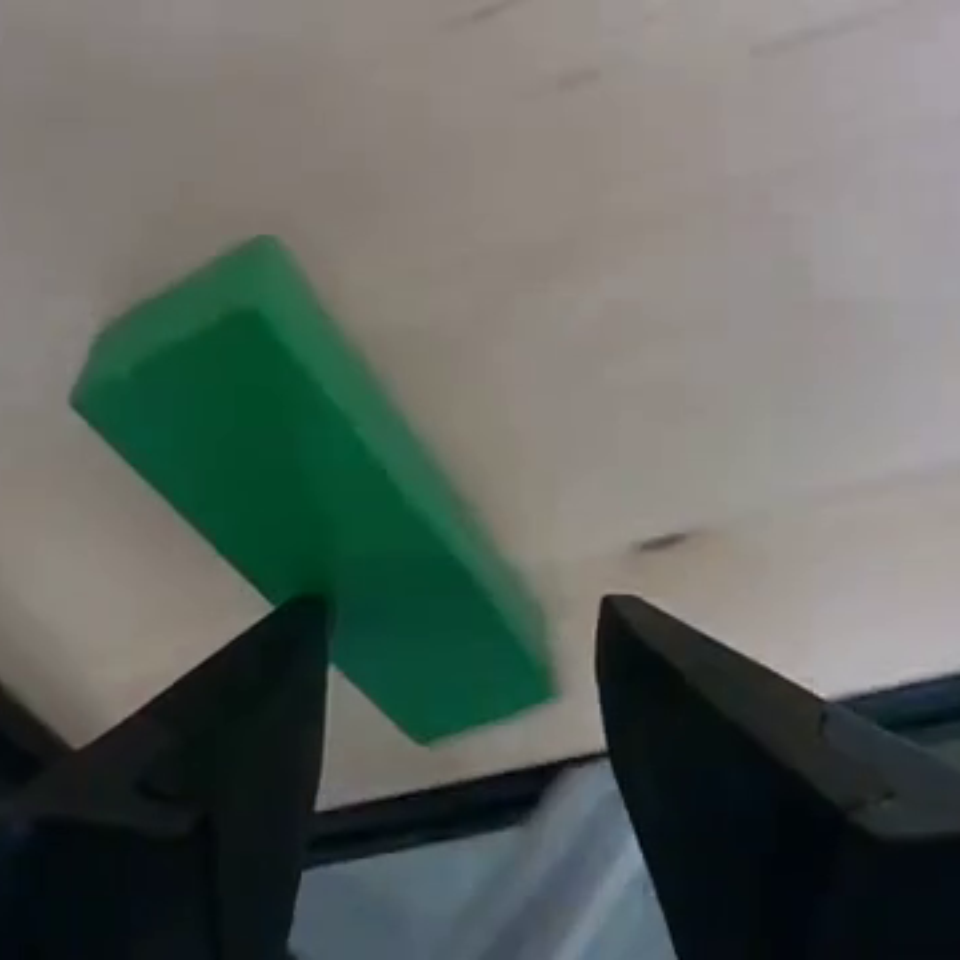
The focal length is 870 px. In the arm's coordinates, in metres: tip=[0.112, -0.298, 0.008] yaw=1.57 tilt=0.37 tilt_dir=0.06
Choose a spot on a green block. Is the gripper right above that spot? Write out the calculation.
Green block: at (310, 492)
Spot straight below the gripper: (465, 583)
Gap right in the image ~ -0.020 m
Gap up in the image ~ 0.016 m
Image right, in the arm's axes = (cos(yaw), sin(yaw)) = (cos(1.57), sin(1.57)) = (0.001, 1.000)
Image up, in the arm's axes = (-sin(yaw), cos(yaw)) = (-1.000, 0.001)
Move = gap right * image right + gap up * image up = -0.020 * (0.001, 1.000) + 0.016 * (-1.000, 0.001) = (-0.016, -0.020) m
New position = tip + move = (0.112, -0.298) + (-0.016, -0.020) = (0.096, -0.318) m
Distance to move = sqrt((-0.016)**2 + (-0.020)**2) = 0.026 m
Lined up (within 0.02 m)? 0.026 >= 0.02, so no
